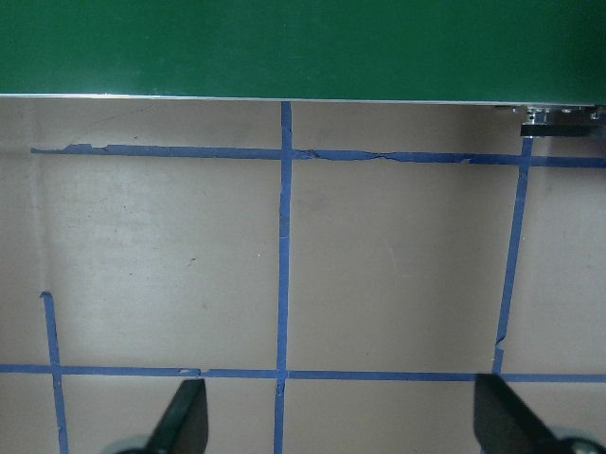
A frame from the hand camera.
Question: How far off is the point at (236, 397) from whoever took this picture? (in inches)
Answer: 19.0 inches.

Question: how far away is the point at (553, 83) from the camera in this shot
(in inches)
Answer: 13.6 inches.

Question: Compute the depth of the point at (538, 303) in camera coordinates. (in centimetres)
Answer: 46.2 centimetres.

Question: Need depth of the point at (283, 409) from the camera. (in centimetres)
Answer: 48.6 centimetres.

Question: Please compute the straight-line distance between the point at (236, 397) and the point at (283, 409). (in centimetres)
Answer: 5.4 centimetres.

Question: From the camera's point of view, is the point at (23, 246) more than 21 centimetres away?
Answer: Yes.

